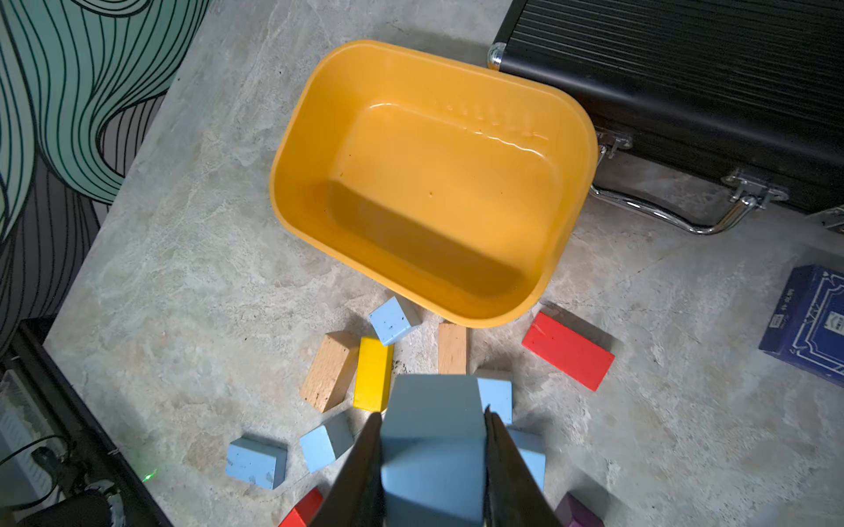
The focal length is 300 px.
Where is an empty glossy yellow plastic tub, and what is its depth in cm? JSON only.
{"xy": [278, 191], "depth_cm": 25.8}
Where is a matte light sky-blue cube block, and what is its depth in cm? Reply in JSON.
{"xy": [434, 460], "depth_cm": 7.5}
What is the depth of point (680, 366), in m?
0.218
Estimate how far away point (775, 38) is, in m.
0.169
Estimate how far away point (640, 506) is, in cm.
21.5
